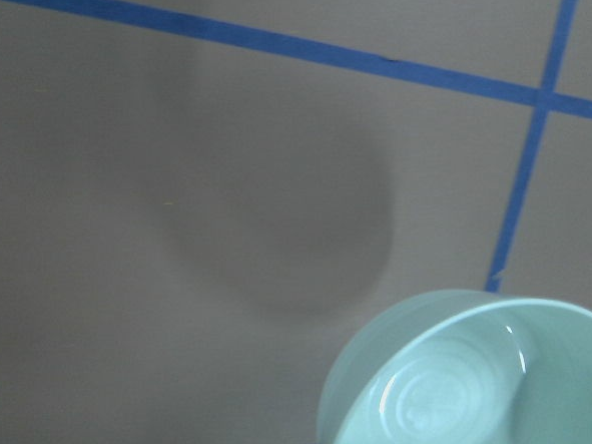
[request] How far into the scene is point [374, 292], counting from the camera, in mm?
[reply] 272
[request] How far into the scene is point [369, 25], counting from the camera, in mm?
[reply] 239
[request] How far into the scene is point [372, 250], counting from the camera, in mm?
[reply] 266
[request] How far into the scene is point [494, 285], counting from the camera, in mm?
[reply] 283
